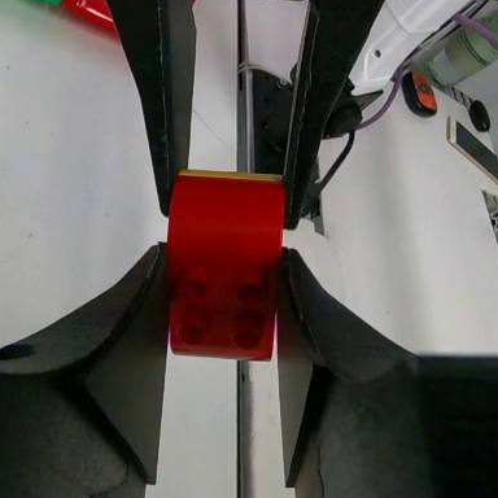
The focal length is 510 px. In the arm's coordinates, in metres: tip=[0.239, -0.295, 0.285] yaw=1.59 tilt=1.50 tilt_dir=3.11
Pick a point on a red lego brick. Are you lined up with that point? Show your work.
Red lego brick: pixel (226, 214)
Where the gripper would land if lowered vertically: (19, 414)
Error right in the picture ≈ -0.008 m, ignoring height (the point only appears right of the landing spot because of the viewpoint)
Error up in the picture ≈ 0.005 m
Picture right, in the arm's axes = (cos(yaw), sin(yaw)) = (cos(1.59), sin(1.59)) = (-0.019, 1.000)
Picture up, in the arm's axes = (-sin(yaw), cos(yaw)) = (-1.000, -0.019)
Move = error right × picture right + error up × picture up = -0.008 × (-0.019, 1.000) + 0.005 × (-1.000, -0.019) = (-0.005, -0.008) m
Goal = tip + move = (0.239, -0.295) + (-0.005, -0.008) = (0.234, -0.303) m
Distance to move = √((-0.005)² + (-0.008)²) = 0.009 m
Lined up (within 0.02 m)? 0.009 < 0.02, so yes
